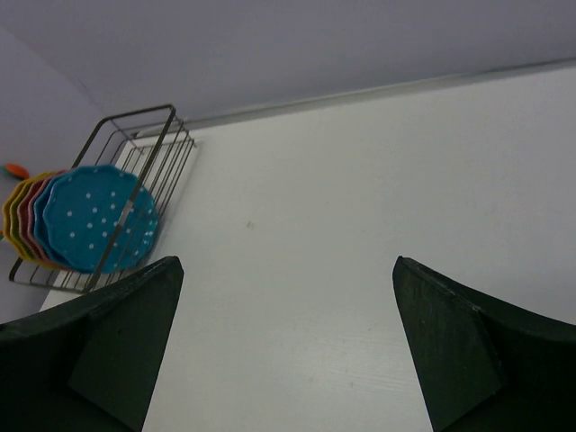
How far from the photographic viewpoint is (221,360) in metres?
0.50

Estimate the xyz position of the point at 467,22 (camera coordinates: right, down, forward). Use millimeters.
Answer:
(265, -280, 509)

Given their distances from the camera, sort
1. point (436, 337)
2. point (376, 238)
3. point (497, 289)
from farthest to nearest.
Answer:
point (376, 238)
point (497, 289)
point (436, 337)

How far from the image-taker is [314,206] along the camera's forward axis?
56.8 centimetres

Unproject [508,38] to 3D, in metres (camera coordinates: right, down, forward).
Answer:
(0.331, -0.261, 0.518)

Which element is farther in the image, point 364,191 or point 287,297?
point 364,191

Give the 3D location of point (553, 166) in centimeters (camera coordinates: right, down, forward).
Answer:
(33.6, -6.0, 43.8)

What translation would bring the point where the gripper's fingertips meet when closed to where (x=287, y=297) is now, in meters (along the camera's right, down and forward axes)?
(0.004, 0.098, 0.360)

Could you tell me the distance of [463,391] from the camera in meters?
0.09

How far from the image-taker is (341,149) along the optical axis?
60.3 centimetres

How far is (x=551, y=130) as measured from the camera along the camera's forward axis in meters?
0.46

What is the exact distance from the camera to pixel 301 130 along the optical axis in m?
0.67

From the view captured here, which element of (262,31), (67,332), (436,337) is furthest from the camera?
(262,31)

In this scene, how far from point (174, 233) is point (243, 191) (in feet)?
0.53

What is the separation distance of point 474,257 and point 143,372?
1.370ft

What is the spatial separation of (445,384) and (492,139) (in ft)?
1.61

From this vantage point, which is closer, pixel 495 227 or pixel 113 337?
pixel 113 337

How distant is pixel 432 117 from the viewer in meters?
0.56

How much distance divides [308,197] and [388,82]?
263 mm

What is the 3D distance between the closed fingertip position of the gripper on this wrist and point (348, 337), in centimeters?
33.4

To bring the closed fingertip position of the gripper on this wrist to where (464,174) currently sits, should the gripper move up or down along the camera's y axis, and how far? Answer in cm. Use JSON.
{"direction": "up", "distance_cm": 7.6}

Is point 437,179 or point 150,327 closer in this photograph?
point 150,327

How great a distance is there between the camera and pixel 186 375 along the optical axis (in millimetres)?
515

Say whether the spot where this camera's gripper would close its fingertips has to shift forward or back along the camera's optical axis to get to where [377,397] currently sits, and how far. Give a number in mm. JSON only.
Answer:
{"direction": "forward", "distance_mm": 249}

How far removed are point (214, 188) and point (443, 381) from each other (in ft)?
2.06

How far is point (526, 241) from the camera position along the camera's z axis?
1.346 feet

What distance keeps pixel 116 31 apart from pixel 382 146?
0.54m
